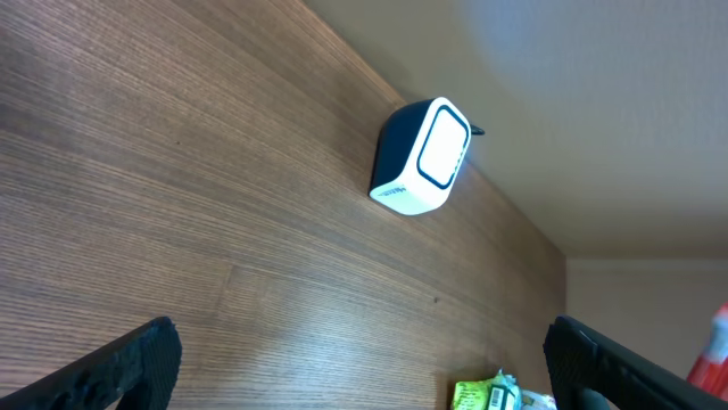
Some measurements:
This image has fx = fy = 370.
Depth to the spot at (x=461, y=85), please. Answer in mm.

roughly 475 mm

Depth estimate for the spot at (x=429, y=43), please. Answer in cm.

roughly 42.2 cm

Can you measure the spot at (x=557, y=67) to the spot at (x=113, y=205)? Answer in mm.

roughly 450 mm

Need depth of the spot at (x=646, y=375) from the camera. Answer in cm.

roughly 6.4 cm

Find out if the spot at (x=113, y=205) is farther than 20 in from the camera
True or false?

false

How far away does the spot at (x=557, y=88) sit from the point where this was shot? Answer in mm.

roughly 443 mm

